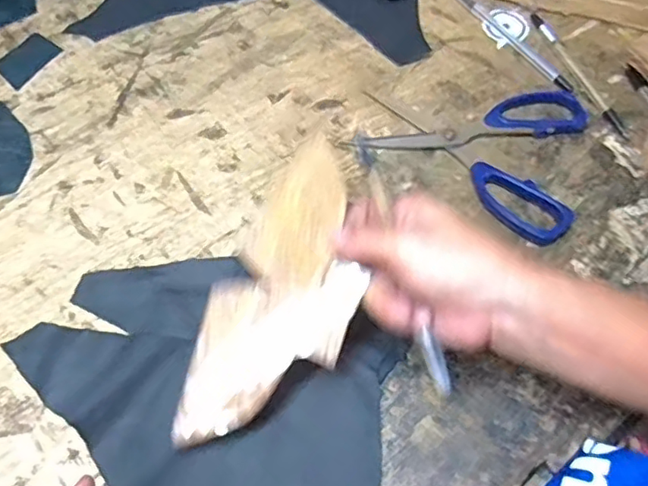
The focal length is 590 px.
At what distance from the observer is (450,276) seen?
0.973 ft

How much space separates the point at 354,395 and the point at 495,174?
192 millimetres

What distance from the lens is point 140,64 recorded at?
49.6cm

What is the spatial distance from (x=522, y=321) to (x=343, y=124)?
23.4cm

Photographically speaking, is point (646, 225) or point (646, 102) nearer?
point (646, 225)

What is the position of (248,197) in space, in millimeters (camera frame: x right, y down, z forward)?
(-56, -33, 435)

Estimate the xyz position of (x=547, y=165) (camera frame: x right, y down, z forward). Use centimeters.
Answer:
(17.1, -5.9, 45.2)

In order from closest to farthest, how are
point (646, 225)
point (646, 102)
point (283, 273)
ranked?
point (283, 273)
point (646, 225)
point (646, 102)

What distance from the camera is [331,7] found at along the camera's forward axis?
1.730 ft

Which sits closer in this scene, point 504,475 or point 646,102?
point 504,475

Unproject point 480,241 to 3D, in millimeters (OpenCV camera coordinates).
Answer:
(81, -1, 304)

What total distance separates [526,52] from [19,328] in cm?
44.6

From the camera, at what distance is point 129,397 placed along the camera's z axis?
35.3 centimetres

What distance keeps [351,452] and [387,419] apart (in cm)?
3.0

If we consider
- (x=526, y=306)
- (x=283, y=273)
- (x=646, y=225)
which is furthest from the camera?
(x=646, y=225)

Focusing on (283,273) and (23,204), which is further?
(23,204)

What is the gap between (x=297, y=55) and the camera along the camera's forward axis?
0.504 metres

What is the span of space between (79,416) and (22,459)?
0.041 meters

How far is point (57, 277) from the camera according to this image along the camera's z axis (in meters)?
0.404

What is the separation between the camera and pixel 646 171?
447 mm

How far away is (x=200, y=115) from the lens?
18.57 inches

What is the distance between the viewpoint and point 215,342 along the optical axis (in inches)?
13.22

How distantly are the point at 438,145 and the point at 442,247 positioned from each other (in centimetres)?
17.4
